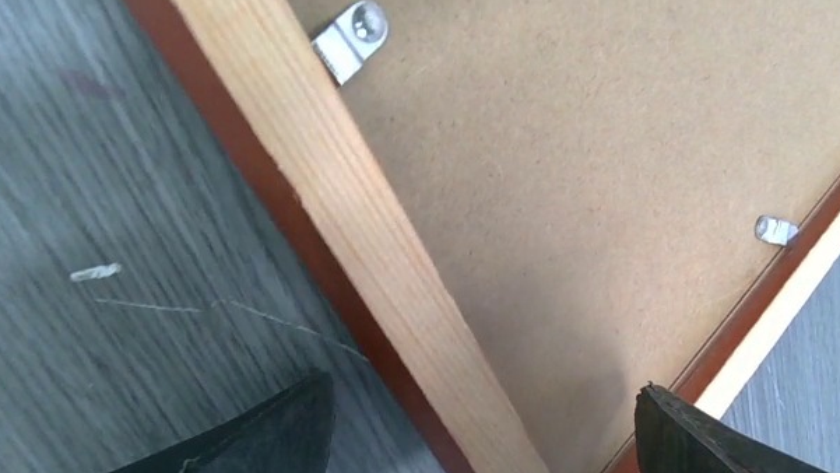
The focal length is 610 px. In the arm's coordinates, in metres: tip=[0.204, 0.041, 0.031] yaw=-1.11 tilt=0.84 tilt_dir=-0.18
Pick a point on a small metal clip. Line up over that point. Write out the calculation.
Small metal clip: pixel (352, 38)
Going straight down, the gripper lands at: (428, 365)
Offset right in the picture ≈ -0.026 m
Offset up in the picture ≈ 0.079 m
Picture right, in the arm's axes = (cos(yaw), sin(yaw)) = (cos(-1.11), sin(-1.11)) = (0.445, -0.896)
Picture up, in the arm's axes = (-sin(yaw), cos(yaw)) = (0.896, 0.445)
Move = offset right × picture right + offset up × picture up = -0.026 × (0.445, -0.896) + 0.079 × (0.896, 0.445) = (0.059, 0.058) m
Target = tip + move = (0.204, 0.041) + (0.059, 0.058) = (0.263, 0.099) m
Distance to move = √(0.059² + 0.058²) = 0.083 m
Lined up to begin with (within 0.02 m)? 0.083 ≥ 0.02, so no
